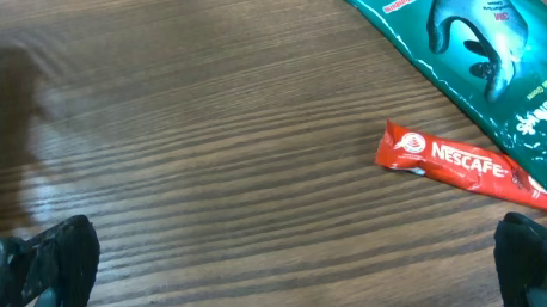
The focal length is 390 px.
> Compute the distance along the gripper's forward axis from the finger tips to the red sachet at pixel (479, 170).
12.9 cm.
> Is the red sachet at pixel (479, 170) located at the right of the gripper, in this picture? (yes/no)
yes
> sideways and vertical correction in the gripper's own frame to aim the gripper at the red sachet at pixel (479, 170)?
Right: 11.5 cm and down: 7.6 cm.
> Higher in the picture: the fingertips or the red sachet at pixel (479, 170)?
The red sachet at pixel (479, 170).
